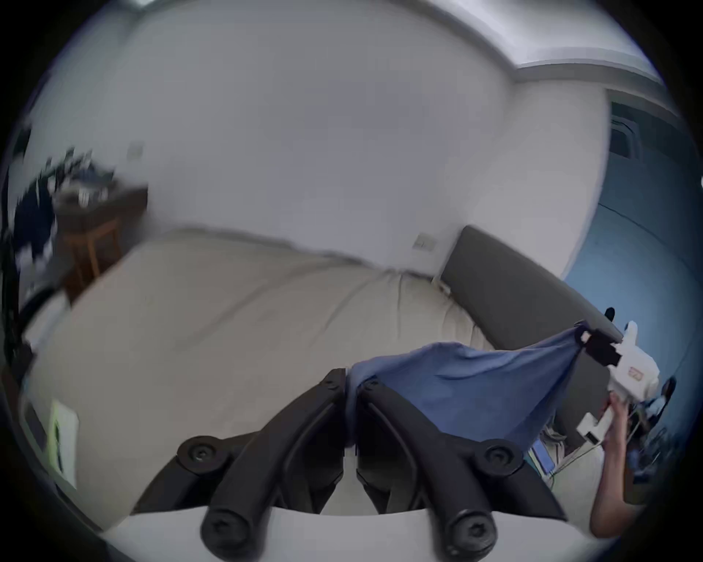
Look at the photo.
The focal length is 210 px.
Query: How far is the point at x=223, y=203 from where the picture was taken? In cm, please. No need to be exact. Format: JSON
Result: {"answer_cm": 106}
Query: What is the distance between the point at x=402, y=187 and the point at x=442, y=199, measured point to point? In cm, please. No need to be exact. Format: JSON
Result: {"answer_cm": 31}
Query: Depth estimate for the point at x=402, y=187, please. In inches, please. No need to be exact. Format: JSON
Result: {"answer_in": 47}
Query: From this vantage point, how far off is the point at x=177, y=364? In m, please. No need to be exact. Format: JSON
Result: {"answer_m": 0.39}
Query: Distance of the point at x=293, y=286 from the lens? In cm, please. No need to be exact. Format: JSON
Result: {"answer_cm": 89}
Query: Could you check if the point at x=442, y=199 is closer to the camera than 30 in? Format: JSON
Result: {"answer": false}
